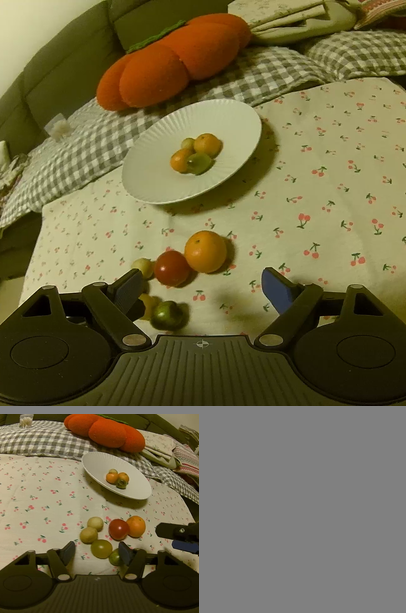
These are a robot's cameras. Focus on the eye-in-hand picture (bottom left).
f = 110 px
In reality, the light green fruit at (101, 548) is 1.3 inches wide.
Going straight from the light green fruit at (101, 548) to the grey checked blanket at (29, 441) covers 14.9 inches.
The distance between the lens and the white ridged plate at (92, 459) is 11.5 inches.
